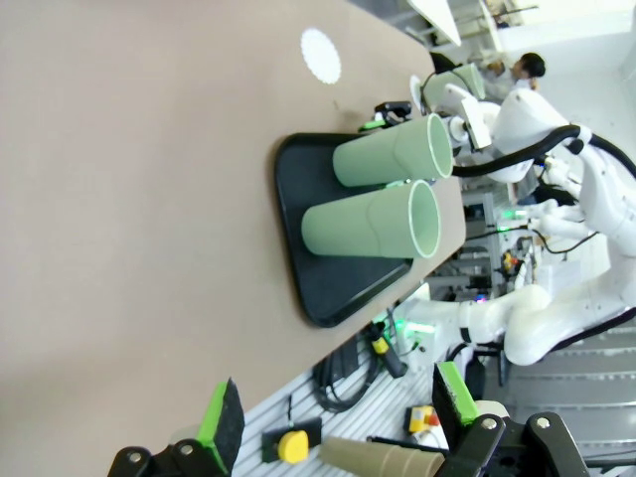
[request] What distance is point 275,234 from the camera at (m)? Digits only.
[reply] 0.433
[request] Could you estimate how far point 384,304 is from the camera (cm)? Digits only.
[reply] 61.5
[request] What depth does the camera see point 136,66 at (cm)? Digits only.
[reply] 29.5
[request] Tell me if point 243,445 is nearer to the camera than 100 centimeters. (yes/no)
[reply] Yes
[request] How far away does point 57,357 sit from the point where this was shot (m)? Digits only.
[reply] 0.229
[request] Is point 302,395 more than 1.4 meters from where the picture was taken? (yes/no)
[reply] No
